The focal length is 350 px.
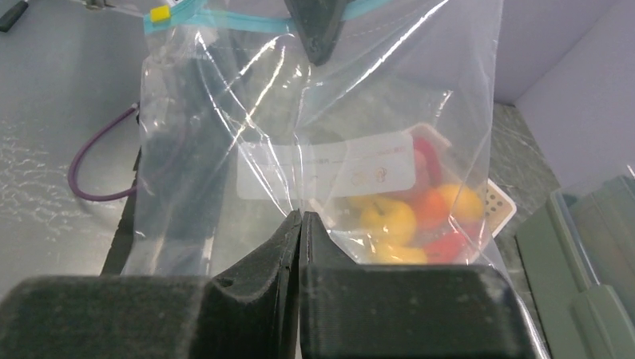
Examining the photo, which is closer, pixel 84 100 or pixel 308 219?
pixel 308 219

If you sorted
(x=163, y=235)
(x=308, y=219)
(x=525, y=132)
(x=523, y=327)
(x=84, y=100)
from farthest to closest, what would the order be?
(x=525, y=132) → (x=84, y=100) → (x=163, y=235) → (x=308, y=219) → (x=523, y=327)

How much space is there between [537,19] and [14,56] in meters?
0.983

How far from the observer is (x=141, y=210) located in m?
0.443

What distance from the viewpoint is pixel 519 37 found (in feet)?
2.540

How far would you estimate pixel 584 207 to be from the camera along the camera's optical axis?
1.663 ft

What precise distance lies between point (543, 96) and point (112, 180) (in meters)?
0.941

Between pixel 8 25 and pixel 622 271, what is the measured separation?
0.968 metres

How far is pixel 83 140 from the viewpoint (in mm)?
481

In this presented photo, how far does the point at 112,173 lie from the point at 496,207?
0.576m

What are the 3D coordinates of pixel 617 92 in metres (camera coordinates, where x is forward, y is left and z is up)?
(0.681, -0.597, 0.174)

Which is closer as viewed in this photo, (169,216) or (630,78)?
(169,216)

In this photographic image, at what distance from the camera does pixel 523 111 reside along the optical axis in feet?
2.949

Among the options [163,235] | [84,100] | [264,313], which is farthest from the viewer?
[84,100]

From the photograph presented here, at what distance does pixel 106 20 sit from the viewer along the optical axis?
643mm

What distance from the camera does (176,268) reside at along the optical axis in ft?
1.363

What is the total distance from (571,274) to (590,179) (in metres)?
0.149

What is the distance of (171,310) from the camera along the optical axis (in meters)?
0.032

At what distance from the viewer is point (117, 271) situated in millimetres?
395

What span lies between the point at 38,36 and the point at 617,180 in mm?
919

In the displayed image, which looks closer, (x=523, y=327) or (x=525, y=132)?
(x=523, y=327)

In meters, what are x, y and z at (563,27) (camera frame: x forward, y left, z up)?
(0.758, -0.546, 0.338)

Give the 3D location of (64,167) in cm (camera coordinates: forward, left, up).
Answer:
(45.0, 33.2, 1.5)
